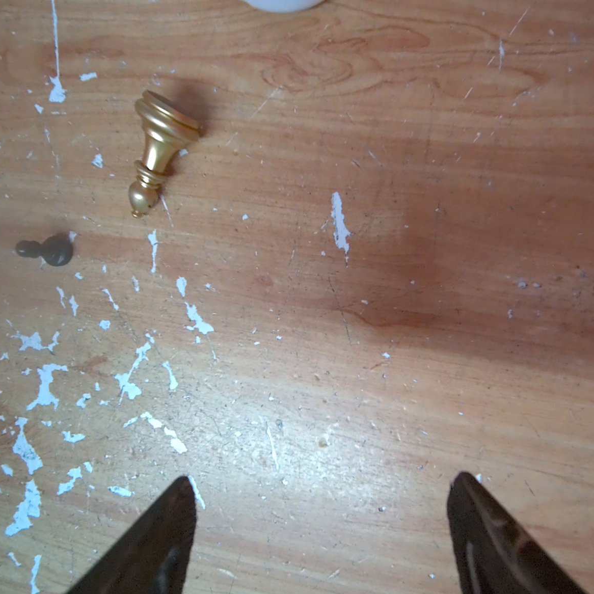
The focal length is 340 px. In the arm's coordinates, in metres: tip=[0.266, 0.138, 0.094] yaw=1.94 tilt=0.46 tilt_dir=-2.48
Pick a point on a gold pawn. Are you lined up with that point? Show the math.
Gold pawn: at (170, 130)
Spot straight below the gripper: (349, 399)
Error right in the picture ≈ -0.084 m
Error up in the picture ≈ 0.121 m
Picture right, in the arm's axes = (cos(yaw), sin(yaw)) = (cos(1.94), sin(1.94)) = (-0.361, 0.933)
Picture up, in the arm's axes = (-sin(yaw), cos(yaw)) = (-0.933, -0.361)
Move = error right × picture right + error up × picture up = -0.084 × (-0.361, 0.933) + 0.121 × (-0.933, -0.361) = (-0.083, -0.122) m
Target = tip + move = (0.266, 0.138) + (-0.083, -0.122) = (0.183, 0.016) m
Length of the move = √((-0.083)² + (-0.122)²) = 0.148 m
Lined up (within 0.02 m)? 0.148 ≥ 0.02, so no
